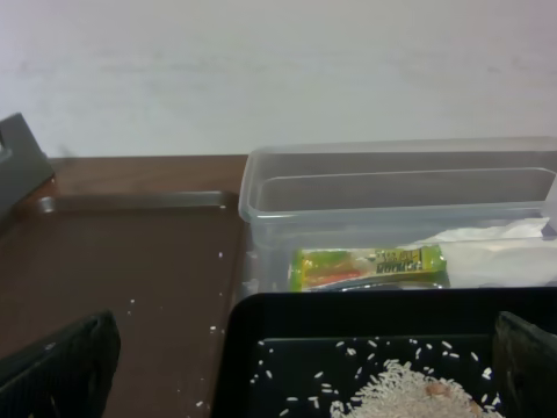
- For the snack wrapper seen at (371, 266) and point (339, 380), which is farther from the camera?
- the snack wrapper seen at (371, 266)
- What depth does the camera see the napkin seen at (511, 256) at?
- 32.9 cm
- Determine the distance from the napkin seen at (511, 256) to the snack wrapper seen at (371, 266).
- 13.1 cm
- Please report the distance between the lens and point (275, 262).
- 30.8 cm
